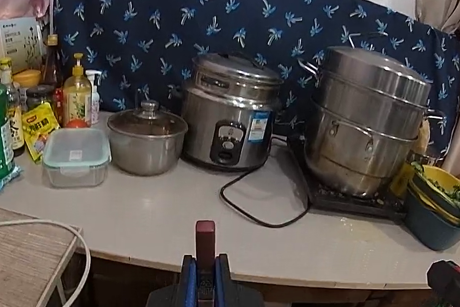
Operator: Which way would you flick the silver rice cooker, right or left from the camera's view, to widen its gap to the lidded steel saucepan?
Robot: Right.
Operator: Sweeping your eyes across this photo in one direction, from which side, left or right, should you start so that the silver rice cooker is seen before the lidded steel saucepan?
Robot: Right.
